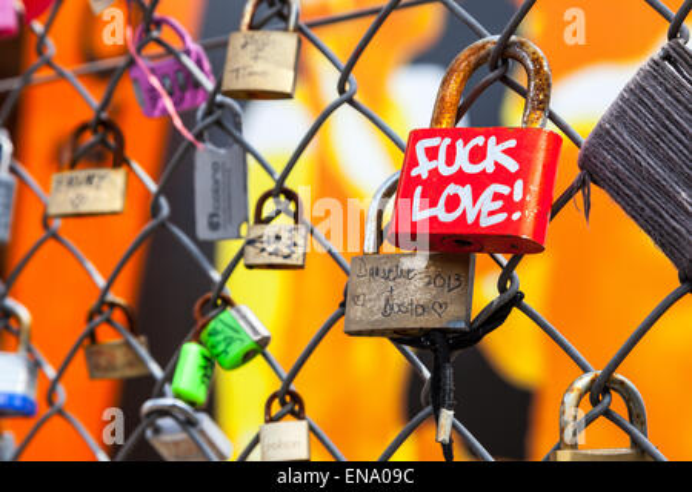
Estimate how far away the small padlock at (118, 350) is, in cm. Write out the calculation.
Edge pixels: (115, 299), (115, 379)
Physical span ≈ 3.9 cm
Span in the image = 379 − 299 = 80 px
Focal length ≈ 1820 px
Depth = focal length × physical span / span in the image = 1820 × 3.9 / 80 = 88.7 cm
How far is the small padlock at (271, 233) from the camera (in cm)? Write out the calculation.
Edge pixels: (274, 188), (274, 269)
Physical span ≈ 3.4 cm
Span in the image = 269 − 188 = 81 px
Depth = focal length × physical span / span in the image = 1820 × 3.4 / 81 = 76.4 cm
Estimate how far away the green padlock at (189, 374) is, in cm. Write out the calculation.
Edge pixels: (200, 344), (186, 402)
Physical span ≈ 2.7 cm
Span in the image = √((200 − 186)² + (402 − 344)²) = 60 px
Depth = focal length × physical span / span in the image = 1820 × 2.7 / 60 = 81.9 cm
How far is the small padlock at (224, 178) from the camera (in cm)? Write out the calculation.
Edge pixels: (220, 96), (220, 241)
Physical span ≈ 6.5 cm
Span in the image = 241 − 96 = 145 px
Depth = focal length × physical span / span in the image = 1820 × 6.5 / 145 = 81.6 cm
